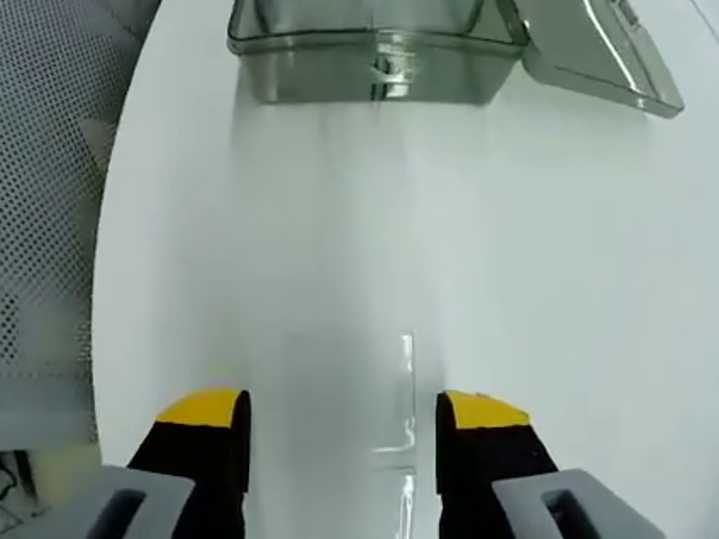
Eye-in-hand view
How far is it from point (75, 307) over to point (446, 397)?
1: 3.7 cm
2: 7.8 cm
3: 35.2 cm
4: 16.6 cm
Answer: 4
What's the range from the camera to point (192, 70)?
1: 4.6 cm
2: 8.4 cm
3: 15.0 cm
Answer: 3
How far is it from point (524, 375) over to point (336, 383)?
1: 2.1 cm
2: 3.2 cm
3: 4.9 cm
4: 7.6 cm
Answer: 4
From this vantage point, how far off is point (229, 327)?
1: 6.1 cm
2: 13.3 cm
Answer: 2
Distance from point (192, 70) to point (229, 327)?
1: 6.5 cm
2: 26.8 cm
3: 13.2 cm
Answer: 3
Depth comparison between point (524, 375) and point (446, 397): which is farther?
1: point (446, 397)
2: point (524, 375)
Answer: 2
Tell me how far into the scene point (336, 383) sits, measured from the camera.
1: 18.6 cm
2: 13.1 cm
Answer: 2
the depth at point (75, 307)?
1: 35.5 cm
2: 21.7 cm
3: 8.0 cm
4: 13.2 cm
Answer: 4
